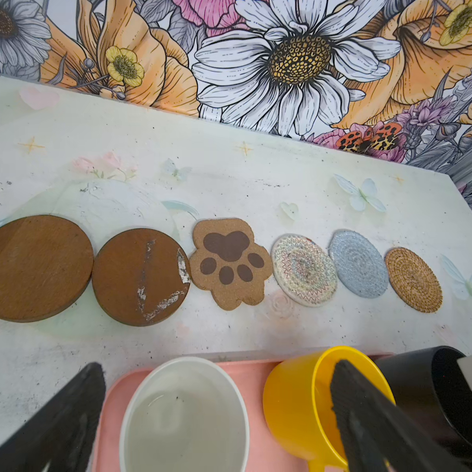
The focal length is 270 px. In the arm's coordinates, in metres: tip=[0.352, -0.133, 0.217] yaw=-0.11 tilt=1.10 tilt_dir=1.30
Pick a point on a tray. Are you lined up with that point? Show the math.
Tray: at (110, 408)
Spot straight below the gripper: (154, 410)
Error right in the image ≈ -0.039 m
Error up in the image ≈ 0.002 m
Image right, in the arm's axes = (cos(yaw), sin(yaw)) = (cos(-0.11), sin(-0.11)) = (0.994, -0.110)
Image up, in the arm's axes = (-sin(yaw), cos(yaw)) = (0.110, 0.994)
Move = error right × image right + error up × image up = -0.039 × (0.994, -0.110) + 0.002 × (0.110, 0.994) = (-0.039, 0.006) m
New position = tip + move = (0.352, -0.133) + (-0.039, 0.006) = (0.313, -0.127) m
Length of the move = √((-0.039)² + 0.006²) = 0.039 m
Lined up (within 0.02 m)? 0.039 ≥ 0.02, so no
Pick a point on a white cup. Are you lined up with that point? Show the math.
White cup: at (185, 413)
Spot straight below the gripper: (154, 410)
Error right in the image ≈ 0.028 m
Error up in the image ≈ -0.002 m
Image right, in the arm's axes = (cos(yaw), sin(yaw)) = (cos(-0.11), sin(-0.11)) = (0.994, -0.110)
Image up, in the arm's axes = (-sin(yaw), cos(yaw)) = (0.110, 0.994)
Move = error right × image right + error up × image up = 0.028 × (0.994, -0.110) + (-0.002) × (0.110, 0.994) = (0.028, -0.005) m
New position = tip + move = (0.352, -0.133) + (0.028, -0.005) = (0.380, -0.138) m
Length of the move = √(0.028² + (-0.005)²) = 0.028 m
Lined up (within 0.02 m)? 0.028 ≥ 0.02, so no
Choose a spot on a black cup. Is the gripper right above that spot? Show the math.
Black cup: at (415, 388)
Spot straight below the gripper: (154, 410)
Error right in the image ≈ 0.233 m
Error up in the image ≈ 0.014 m
Image right, in the arm's axes = (cos(yaw), sin(yaw)) = (cos(-0.11), sin(-0.11)) = (0.994, -0.110)
Image up, in the arm's axes = (-sin(yaw), cos(yaw)) = (0.110, 0.994)
Move = error right × image right + error up × image up = 0.233 × (0.994, -0.110) + 0.014 × (0.110, 0.994) = (0.233, -0.012) m
New position = tip + move = (0.352, -0.133) + (0.233, -0.012) = (0.585, -0.145) m
Length of the move = √(0.233² + (-0.012)²) = 0.233 m
Lined up (within 0.02 m)? 0.233 ≥ 0.02, so no
